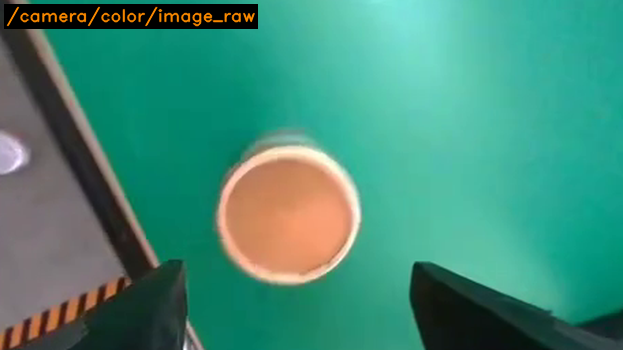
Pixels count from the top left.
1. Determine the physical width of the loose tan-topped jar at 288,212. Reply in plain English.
Roughly 2.4 inches.
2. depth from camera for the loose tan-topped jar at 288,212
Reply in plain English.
Roughly 7.3 inches.
